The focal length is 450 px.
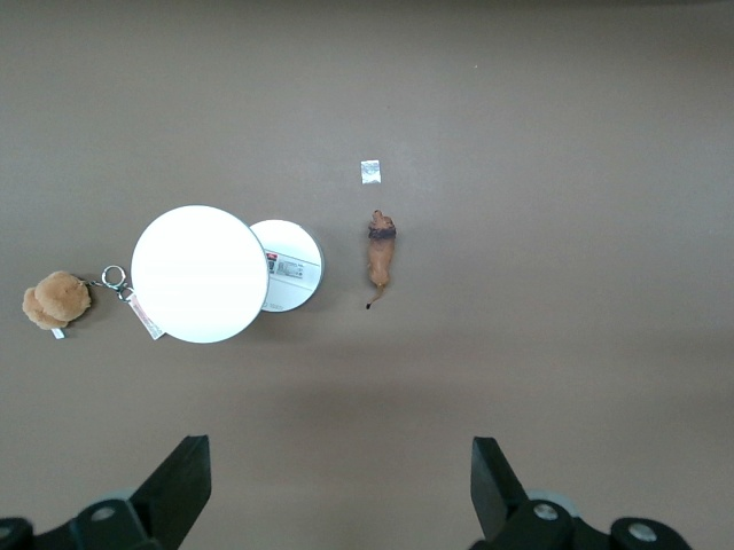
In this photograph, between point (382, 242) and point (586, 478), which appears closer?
point (382, 242)

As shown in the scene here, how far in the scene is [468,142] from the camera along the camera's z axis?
0.586 m

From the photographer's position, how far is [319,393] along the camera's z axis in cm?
61.2

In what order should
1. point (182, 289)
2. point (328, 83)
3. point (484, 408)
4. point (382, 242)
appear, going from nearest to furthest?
1. point (182, 289)
2. point (382, 242)
3. point (328, 83)
4. point (484, 408)

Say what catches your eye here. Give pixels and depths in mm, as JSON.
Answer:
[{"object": "white stand", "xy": [202, 275], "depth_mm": 375}]

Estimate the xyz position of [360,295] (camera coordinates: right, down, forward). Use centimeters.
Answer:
(-1.3, 2.0, 60.3)

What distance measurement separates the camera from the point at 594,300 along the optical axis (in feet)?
1.984

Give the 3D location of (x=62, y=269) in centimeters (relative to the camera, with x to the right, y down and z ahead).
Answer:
(-41.6, -1.4, 59.5)

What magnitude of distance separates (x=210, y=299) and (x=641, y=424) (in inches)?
23.69

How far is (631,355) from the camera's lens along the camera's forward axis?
24.08 inches

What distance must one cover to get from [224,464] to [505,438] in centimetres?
39.5

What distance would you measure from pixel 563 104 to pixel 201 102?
47.6cm

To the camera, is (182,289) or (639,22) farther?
(639,22)

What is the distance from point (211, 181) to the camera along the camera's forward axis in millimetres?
587

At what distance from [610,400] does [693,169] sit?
33.3cm

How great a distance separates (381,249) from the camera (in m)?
0.547

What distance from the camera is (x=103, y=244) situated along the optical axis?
59.2 cm

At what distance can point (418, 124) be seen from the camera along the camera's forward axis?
0.583 m
